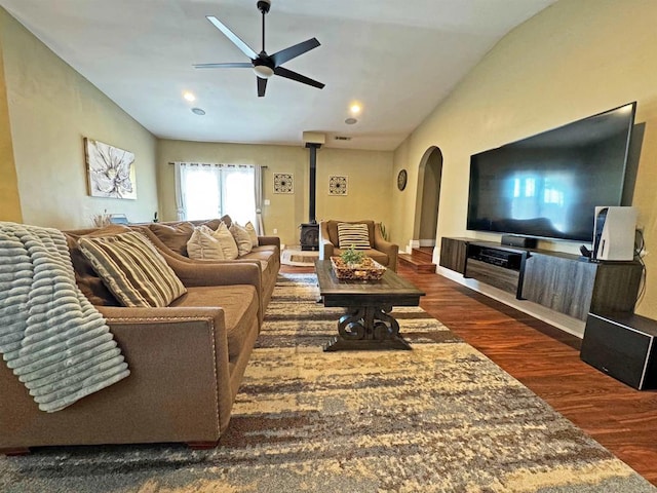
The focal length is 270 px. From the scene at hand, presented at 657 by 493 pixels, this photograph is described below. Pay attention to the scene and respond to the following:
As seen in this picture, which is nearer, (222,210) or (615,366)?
(615,366)

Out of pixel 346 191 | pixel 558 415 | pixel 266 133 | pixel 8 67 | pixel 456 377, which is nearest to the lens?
pixel 558 415

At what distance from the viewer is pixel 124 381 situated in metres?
1.00

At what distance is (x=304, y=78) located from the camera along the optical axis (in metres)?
2.87

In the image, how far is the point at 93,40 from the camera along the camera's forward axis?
3.05 m

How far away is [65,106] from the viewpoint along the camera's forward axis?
10.8 feet

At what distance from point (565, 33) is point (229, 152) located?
589cm

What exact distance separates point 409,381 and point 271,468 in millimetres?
897

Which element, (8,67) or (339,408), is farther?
(8,67)

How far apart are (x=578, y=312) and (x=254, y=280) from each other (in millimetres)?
2410

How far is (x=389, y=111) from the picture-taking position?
4.82m

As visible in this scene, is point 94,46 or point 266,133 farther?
point 266,133

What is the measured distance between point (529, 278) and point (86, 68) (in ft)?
18.7

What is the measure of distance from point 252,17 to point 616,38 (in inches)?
128

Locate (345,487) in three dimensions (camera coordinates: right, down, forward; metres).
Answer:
(0.06, 0.88, 0.98)

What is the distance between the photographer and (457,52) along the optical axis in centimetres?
345

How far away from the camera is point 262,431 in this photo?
123cm

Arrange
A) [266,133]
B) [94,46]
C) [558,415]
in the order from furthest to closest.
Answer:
[266,133], [94,46], [558,415]

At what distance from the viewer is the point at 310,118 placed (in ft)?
16.7

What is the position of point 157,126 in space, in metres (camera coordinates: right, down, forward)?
(-3.43, -2.40, 5.41)

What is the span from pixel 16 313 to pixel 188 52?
368 cm

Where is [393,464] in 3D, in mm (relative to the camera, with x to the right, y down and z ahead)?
(259, 868, 1070)

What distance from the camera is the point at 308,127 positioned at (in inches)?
215
